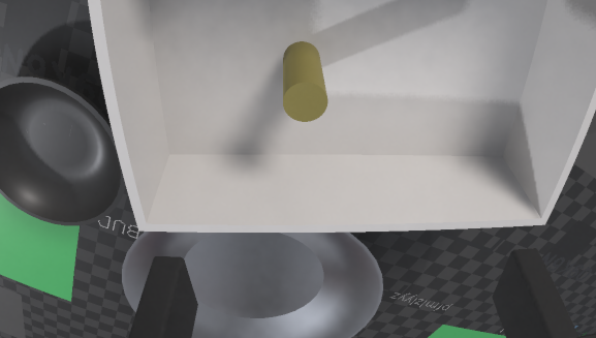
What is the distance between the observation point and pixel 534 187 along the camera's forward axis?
200 mm

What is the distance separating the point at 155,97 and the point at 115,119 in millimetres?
48

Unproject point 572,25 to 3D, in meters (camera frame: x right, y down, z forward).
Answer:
(0.123, -0.065, 0.161)

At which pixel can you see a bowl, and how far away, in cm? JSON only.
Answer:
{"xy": [48, 151], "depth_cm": 22.3}

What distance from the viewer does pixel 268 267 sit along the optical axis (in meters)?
0.283

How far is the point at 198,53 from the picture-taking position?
0.195 m

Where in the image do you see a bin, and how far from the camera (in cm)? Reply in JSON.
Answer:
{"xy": [404, 53], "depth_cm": 19.8}

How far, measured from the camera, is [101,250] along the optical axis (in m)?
0.277

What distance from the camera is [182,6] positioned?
18.1cm

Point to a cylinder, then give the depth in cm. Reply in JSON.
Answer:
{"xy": [304, 83], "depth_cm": 15.8}

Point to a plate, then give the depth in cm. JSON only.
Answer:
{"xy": [267, 289], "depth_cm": 29.8}

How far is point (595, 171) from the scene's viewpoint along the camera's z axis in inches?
9.79

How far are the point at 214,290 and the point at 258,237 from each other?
65 millimetres

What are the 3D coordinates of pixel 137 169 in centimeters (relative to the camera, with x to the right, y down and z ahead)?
(-6.7, 0.0, 17.5)

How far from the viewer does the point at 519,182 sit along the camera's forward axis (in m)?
0.216

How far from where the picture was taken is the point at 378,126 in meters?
0.222

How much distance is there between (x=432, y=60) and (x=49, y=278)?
12.24 inches
